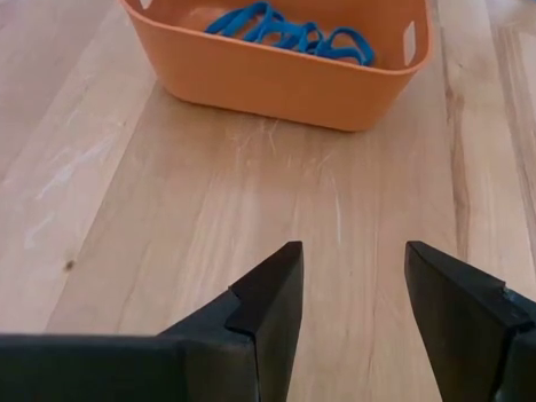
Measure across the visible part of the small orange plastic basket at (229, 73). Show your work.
Actual size ≈ 13.7 cm
Edge pixels: (150, 60), (426, 60)
Apparent size = 426 − 150 = 276 px
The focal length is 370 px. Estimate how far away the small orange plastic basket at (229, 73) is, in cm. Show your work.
Distance = focal length × actual size ÷ apparent size = 370 × 13.7 ÷ 276 = 18.4 cm
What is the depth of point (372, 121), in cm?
21.0
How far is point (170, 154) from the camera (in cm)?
19.9
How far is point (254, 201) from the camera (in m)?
0.196
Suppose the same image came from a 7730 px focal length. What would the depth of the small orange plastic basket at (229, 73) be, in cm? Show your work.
Distance = focal length × actual size ÷ apparent size = 7730 × 13.7 ÷ 276 = 383.7 cm
